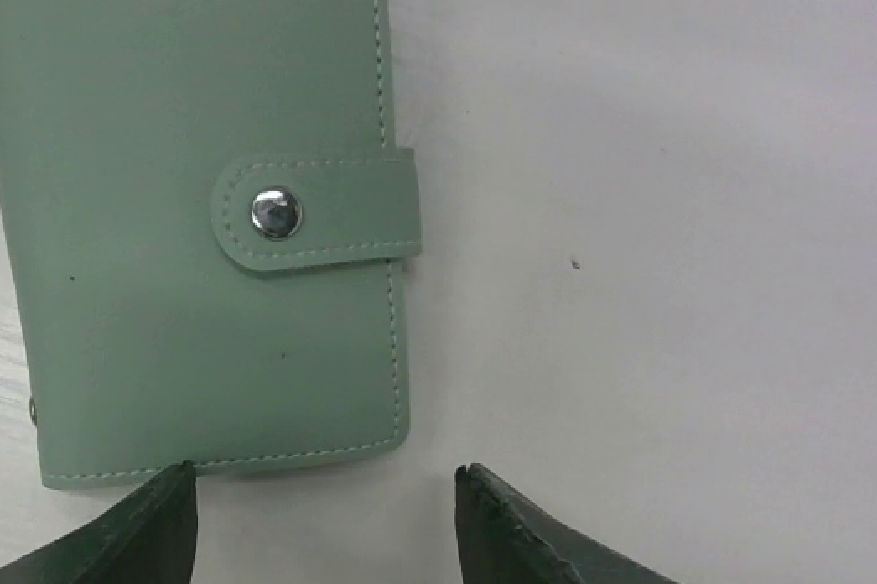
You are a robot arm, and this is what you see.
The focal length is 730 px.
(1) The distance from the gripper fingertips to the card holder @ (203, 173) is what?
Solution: 6.4 cm, roughly.
